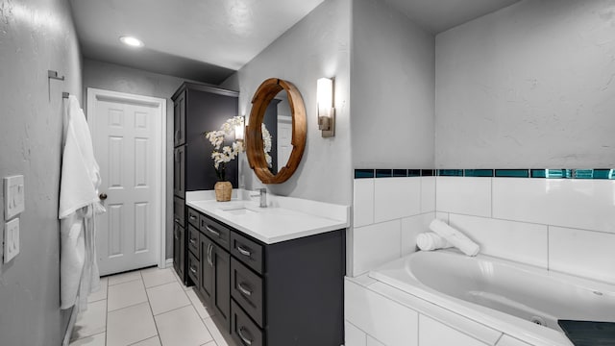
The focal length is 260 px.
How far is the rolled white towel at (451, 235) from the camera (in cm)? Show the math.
Endpoints: (431, 221), (478, 253)
Real size ~ 42.9 cm
Size in the image = sqrt((478 - 431)**2 + (253 - 221)**2) = 57 px
Depth = focal length * real size / size in the image = 260 * 42.9 / 57 = 195.7 cm
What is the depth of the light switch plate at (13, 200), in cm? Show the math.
Endpoints: (13, 175), (15, 216)
Real size ~ 12.0 cm
Size in the image = sqrt((15 - 13)**2 + (216 - 175)**2) = 41 px
Depth = focal length * real size / size in the image = 260 * 12.0 / 41 = 76.1 cm
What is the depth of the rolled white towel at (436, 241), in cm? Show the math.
Endpoints: (416, 246), (449, 243)
Real size ~ 25.7 cm
Size in the image = sqrt((449 - 416)**2 + (246 - 243)**2) = 33 px
Depth = focal length * real size / size in the image = 260 * 25.7 / 33 = 202.5 cm
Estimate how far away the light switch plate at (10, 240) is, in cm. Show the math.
Endpoints: (11, 219), (11, 260)
Real size ~ 11.6 cm
Size in the image = 260 - 219 = 41 px
Depth = focal length * real size / size in the image = 260 * 11.6 / 41 = 73.6 cm
